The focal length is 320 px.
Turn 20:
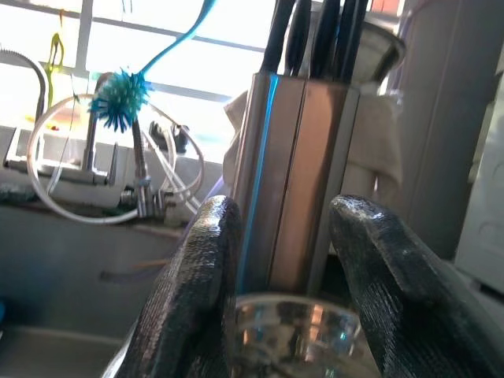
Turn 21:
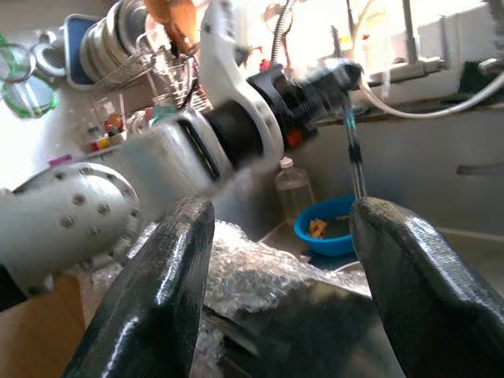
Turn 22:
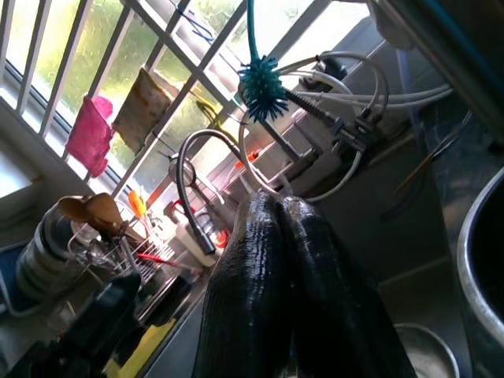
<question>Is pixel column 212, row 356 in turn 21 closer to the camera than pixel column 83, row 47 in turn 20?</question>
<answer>yes</answer>
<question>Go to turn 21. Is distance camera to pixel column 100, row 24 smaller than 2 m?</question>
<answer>yes</answer>
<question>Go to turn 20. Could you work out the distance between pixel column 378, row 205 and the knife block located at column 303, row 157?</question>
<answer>around 0.227 m</answer>
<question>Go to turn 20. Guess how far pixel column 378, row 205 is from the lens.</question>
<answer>around 0.082 m</answer>
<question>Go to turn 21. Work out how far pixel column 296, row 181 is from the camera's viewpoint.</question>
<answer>around 0.720 m</answer>
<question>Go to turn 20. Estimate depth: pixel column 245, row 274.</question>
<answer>around 0.319 m</answer>
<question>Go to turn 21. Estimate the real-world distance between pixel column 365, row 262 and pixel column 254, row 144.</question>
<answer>around 0.122 m</answer>
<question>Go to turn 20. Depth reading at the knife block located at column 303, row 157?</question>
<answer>around 0.306 m</answer>
